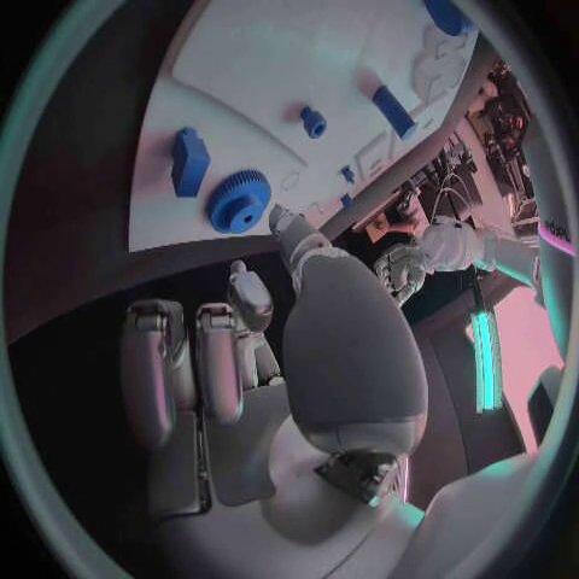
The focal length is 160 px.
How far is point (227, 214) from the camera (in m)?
0.124
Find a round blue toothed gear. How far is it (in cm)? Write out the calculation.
Position in the image: (240, 202)
Edge pixels: (214, 227), (265, 177)
Size in the image = √((265 − 214)² + (227 − 177)²) = 71 px
True size ≈ 5.5 cm
Depth = focal length × true size / size in the image = 160 × 5.5 / 71 = 12.4 cm
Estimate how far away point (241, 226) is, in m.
0.140
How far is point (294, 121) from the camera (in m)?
0.088
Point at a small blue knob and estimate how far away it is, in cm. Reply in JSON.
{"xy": [314, 123], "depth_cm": 7.8}
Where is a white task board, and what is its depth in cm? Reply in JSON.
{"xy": [247, 107], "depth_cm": 6.7}
